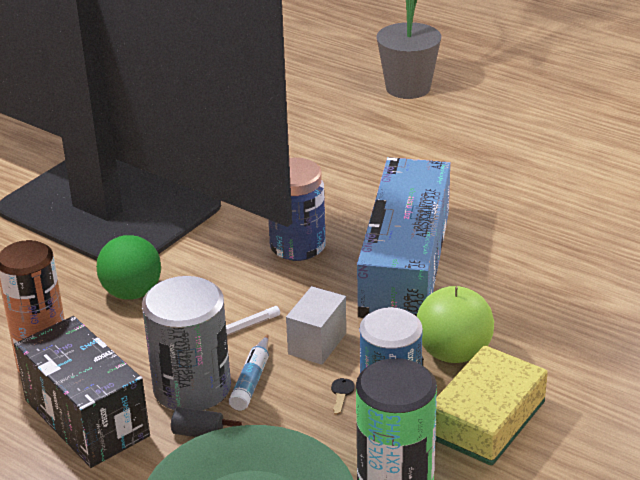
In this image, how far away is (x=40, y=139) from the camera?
5.410 feet

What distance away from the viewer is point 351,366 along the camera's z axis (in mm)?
1276

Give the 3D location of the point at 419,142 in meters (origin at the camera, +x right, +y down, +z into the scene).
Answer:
(0.122, -0.120, 1.619)

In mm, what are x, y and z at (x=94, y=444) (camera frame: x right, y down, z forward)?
(-199, 180, 1160)

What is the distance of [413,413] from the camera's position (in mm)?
1051

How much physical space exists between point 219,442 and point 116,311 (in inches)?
9.73

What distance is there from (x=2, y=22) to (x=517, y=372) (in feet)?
2.273

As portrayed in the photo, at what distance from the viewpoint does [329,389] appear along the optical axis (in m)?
1.249

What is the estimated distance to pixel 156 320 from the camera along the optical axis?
1170 millimetres

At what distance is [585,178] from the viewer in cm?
154.2

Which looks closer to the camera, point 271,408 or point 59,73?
point 271,408

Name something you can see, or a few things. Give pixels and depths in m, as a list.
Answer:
- key (341, 392): 1.241 m
- jar (304, 215): 1.382 m

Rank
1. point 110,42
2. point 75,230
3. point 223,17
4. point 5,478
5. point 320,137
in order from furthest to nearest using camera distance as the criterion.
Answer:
point 320,137 → point 75,230 → point 110,42 → point 223,17 → point 5,478

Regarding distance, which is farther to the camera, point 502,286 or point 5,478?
point 502,286

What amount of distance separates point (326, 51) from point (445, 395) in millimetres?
768

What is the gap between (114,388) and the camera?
45.31 inches

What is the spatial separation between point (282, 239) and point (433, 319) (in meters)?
0.231

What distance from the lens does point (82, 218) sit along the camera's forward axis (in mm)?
1482
